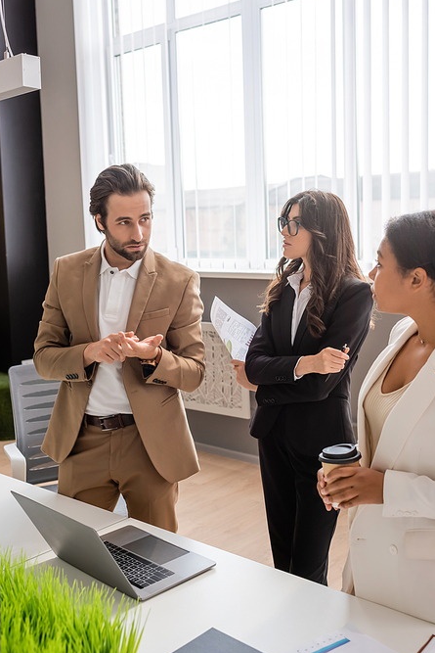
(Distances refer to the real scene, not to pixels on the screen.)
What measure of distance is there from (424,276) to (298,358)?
74cm

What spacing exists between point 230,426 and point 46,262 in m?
2.37

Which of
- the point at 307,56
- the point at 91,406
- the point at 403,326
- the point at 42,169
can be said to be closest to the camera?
the point at 403,326

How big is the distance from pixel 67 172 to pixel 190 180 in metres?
1.33

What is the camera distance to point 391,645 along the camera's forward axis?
110 cm

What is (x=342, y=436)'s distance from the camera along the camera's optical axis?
6.78 feet

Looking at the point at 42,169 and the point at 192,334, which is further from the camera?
the point at 42,169

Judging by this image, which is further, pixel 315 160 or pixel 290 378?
pixel 315 160

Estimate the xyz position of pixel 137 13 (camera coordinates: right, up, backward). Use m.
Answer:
(-0.60, 2.35, -4.52)

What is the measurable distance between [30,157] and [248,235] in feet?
7.79

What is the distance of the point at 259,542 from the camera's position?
3.13 meters

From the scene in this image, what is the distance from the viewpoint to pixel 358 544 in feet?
4.59

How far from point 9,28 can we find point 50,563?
4.88 m

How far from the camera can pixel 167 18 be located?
4.36m

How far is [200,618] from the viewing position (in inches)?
47.4

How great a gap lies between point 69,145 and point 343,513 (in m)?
3.60

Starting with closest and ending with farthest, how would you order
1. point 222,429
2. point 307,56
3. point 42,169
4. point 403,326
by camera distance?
point 403,326 < point 307,56 < point 222,429 < point 42,169

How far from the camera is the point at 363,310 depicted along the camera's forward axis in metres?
2.08

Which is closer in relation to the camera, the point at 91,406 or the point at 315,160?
the point at 91,406

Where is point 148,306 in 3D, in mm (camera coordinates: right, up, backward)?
(-235, 66, -2060)

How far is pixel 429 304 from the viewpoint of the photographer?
4.63 feet

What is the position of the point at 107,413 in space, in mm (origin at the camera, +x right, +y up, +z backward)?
(-362, -285, -2006)

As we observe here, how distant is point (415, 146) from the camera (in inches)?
127
